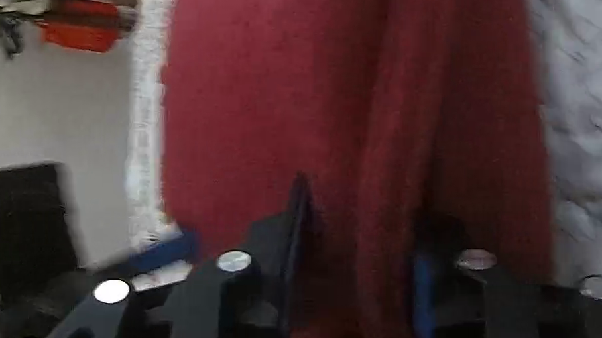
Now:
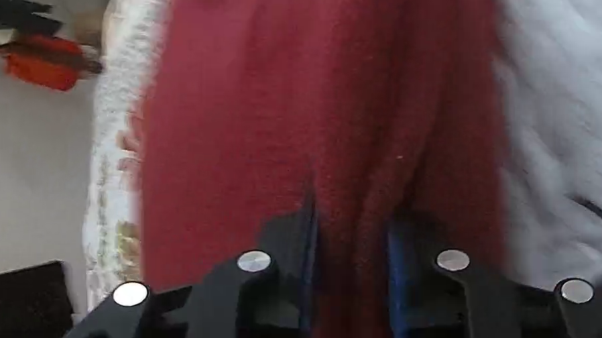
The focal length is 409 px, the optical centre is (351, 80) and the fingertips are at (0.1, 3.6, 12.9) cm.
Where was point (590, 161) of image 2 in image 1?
out of view
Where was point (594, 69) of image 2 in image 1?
out of view
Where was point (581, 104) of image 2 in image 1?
out of view
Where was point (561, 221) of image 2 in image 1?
[585, 21]
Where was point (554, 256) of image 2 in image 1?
[583, 60]
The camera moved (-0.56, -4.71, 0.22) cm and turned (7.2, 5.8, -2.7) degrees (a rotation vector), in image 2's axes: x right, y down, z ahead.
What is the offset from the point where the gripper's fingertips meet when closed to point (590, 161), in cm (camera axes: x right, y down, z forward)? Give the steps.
In image 1: out of view, so can't triangulate
Estimated depth ≈ 12.1 cm
Right of the camera ≈ 8.2 cm
Down from the camera ≈ 2.8 cm
From the fingertips = (right, down, depth) - fingertips = (8.2, 2.8, 12.1) - (0.1, 3.6, 12.9) = (8.1, -0.8, -0.8) cm
Is that point where the fingertips would close? no
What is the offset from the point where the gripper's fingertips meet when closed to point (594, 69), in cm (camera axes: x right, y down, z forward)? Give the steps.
In image 1: out of view, so can't triangulate
Estimated depth ≈ 12.4 cm
Right of the camera ≈ 8.4 cm
Down from the camera ≈ -0.4 cm
From the fingertips = (right, down, depth) - fingertips = (8.4, -0.4, 12.4) - (0.1, 3.6, 12.9) = (8.3, -4.0, -0.5) cm
Is that point where the fingertips would close? no
